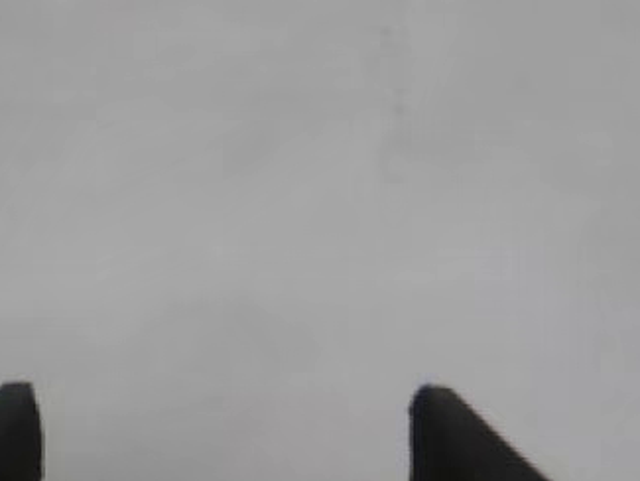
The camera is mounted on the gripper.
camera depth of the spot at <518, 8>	20 inches
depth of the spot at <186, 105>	18 inches
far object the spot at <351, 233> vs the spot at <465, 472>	The spot at <351, 233>
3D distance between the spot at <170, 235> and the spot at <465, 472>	12 inches
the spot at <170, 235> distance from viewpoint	16 inches
